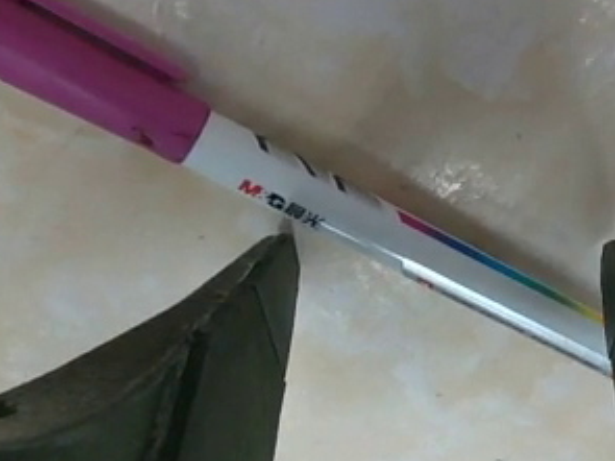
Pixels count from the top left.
Operator: how far is the spot at pixel (301, 245) from the spot at pixel (92, 201) in real life
A: 12.9 cm B: 7.0 cm C: 3.8 cm
Robot: C
Operator: Is the camera more than 8 cm away from the spot at pixel (92, 201)?
A: Yes B: No
Robot: A
Operator: How far is the spot at pixel (188, 69) from me, looking through this camera?
A: 26.3 cm B: 13.6 cm
Robot: B
Operator: What's the depth to the spot at pixel (301, 245)?
A: 9.1 cm B: 15.5 cm
Robot: B
Operator: How far is the spot at pixel (140, 270) from me, looking through this camera?
A: 8.9 cm B: 29.1 cm C: 4.9 cm D: 16.1 cm
Robot: D
Operator: From the spot at pixel (36, 140), how far is the spot at pixel (105, 134)?
Robot: 1.2 cm
Operator: What's the z-distance of the spot at pixel (36, 140) from the camera?
A: 4.0 cm B: 7.6 cm C: 14.6 cm D: 2.1 cm
Robot: C
